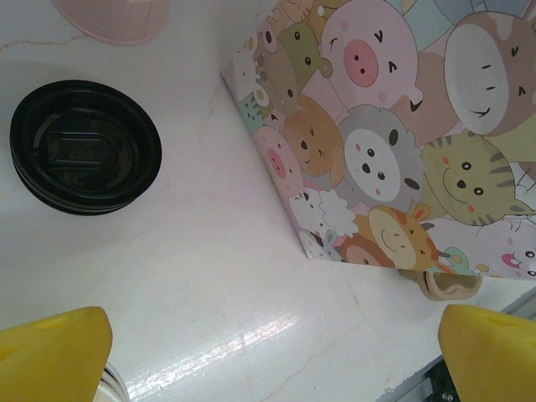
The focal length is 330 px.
1. From the camera's own point of view, is the pink cup toward its right or left?
left
2. After a left-right mirror of this image, would the pink cup sit in the right or left half?
right
3. If a banner gradually covered the image from the top down, which of the pink cup or the black round lid would be hidden first?
the pink cup
4. If the cartoon-printed box located at 386,109 were knocked straight sideways toward the farther of the photo's left and right edges, which edge would it head for, right or left?
left
